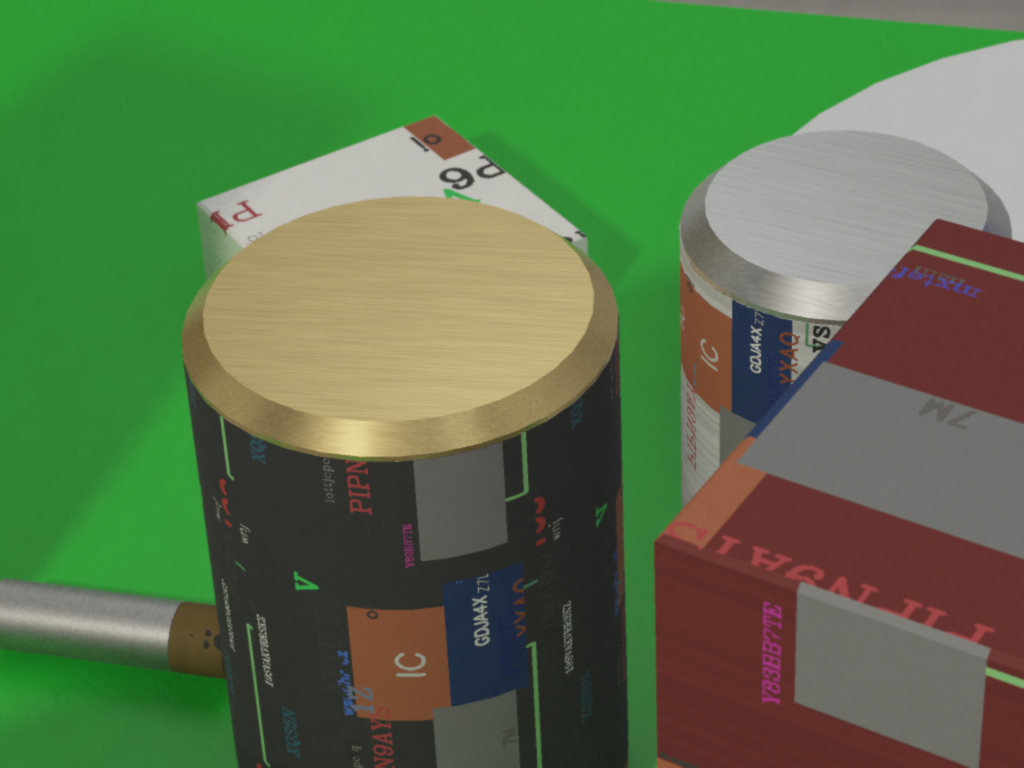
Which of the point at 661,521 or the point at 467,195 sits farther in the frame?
the point at 467,195

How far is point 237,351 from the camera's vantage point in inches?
18.79

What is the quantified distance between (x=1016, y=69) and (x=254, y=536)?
0.999 feet

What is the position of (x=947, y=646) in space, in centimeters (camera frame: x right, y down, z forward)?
(4.2, 2.6, 28.1)

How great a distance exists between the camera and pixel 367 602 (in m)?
0.48

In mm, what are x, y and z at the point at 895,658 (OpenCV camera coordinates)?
(38, 27, 286)

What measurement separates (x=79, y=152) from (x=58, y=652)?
19.8 cm

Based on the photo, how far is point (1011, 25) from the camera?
245.6 cm

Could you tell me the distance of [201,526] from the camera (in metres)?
0.61

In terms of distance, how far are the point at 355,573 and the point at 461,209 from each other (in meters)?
0.07

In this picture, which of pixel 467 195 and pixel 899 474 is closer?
pixel 899 474

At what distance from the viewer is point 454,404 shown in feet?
1.52

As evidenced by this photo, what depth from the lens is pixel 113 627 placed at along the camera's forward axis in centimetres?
57.2

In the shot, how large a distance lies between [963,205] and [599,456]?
0.244ft

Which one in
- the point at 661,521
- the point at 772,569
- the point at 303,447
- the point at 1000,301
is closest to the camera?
the point at 772,569

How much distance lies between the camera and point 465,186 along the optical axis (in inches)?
26.45

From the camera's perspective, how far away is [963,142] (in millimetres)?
700
